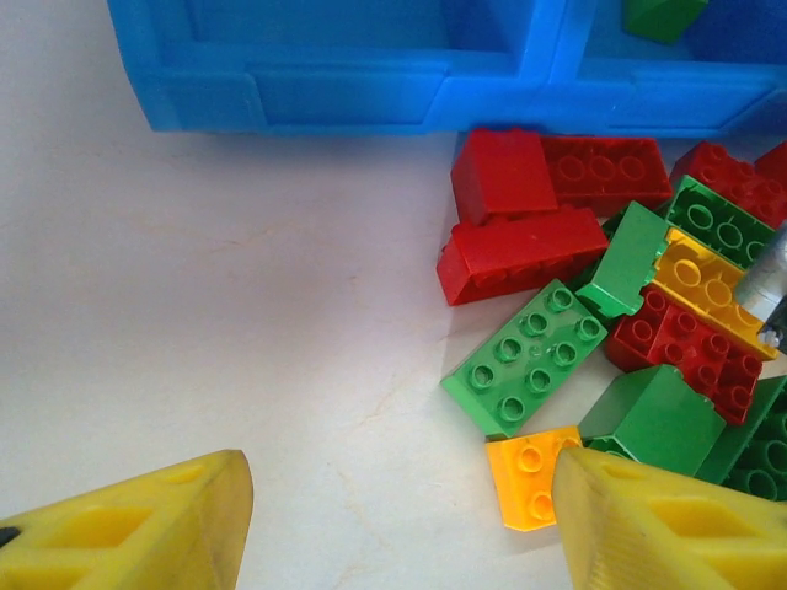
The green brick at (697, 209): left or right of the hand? Right
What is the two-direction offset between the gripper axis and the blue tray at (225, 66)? Left: 6.0 cm and up: 7.1 cm
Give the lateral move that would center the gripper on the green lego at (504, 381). Right: 4.0 cm
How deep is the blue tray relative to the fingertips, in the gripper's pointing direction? 11.2 cm
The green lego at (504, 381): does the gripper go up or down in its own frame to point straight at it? Down
